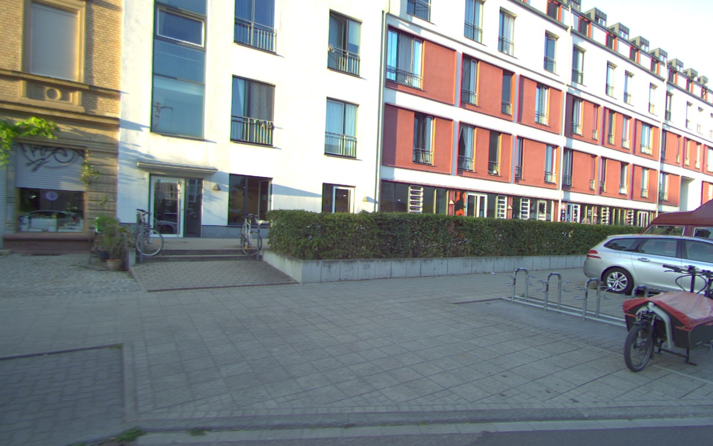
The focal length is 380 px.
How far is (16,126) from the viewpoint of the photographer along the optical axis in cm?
1128

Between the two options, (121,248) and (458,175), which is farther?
(458,175)

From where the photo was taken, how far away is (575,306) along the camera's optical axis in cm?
737

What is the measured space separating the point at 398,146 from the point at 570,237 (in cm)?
842

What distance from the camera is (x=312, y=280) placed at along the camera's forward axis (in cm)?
878

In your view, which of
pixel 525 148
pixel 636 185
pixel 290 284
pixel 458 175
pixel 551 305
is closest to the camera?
pixel 551 305

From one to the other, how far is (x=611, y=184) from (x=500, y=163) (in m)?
13.3

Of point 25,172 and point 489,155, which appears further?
point 489,155

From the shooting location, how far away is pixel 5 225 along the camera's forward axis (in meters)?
11.3

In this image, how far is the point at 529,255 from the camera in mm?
12977

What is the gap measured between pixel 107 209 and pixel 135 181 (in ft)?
4.00

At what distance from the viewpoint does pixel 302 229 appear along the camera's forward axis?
9073 mm

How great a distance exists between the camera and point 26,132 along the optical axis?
37.4ft

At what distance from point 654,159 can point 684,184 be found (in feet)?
28.2

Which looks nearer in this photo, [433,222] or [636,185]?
[433,222]

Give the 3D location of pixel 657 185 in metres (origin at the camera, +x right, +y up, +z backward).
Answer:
(27.20, 3.29, -34.21)

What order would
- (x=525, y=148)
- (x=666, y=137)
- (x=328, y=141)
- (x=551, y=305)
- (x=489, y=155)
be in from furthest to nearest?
(x=666, y=137), (x=489, y=155), (x=525, y=148), (x=328, y=141), (x=551, y=305)

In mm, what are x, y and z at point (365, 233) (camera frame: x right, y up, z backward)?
(231, -254, -9666)

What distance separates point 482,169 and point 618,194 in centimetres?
1590

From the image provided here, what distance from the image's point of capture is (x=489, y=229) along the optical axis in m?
12.1

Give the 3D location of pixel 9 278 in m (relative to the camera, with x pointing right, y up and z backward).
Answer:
(-6.62, -1.01, -7.40)

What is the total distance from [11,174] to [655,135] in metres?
46.0

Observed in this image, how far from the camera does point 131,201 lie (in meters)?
12.8
